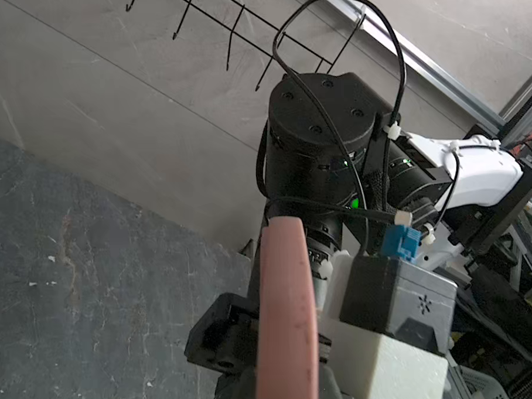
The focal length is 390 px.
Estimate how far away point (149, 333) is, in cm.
53.4
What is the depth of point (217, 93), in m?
0.706
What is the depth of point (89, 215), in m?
0.628
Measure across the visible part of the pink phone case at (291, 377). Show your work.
Actual span ≈ 1.1 cm
Edge pixels: (256, 377), (318, 377)
Span in pixels = 318 − 256 = 62 px
